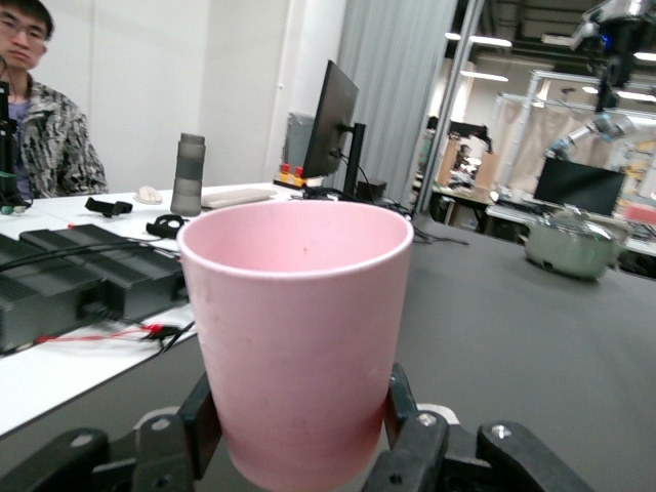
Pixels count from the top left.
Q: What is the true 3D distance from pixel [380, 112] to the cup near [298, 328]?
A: approx. 288 cm
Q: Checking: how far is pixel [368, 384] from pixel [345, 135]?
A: approx. 136 cm
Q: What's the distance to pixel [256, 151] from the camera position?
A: approx. 260 cm
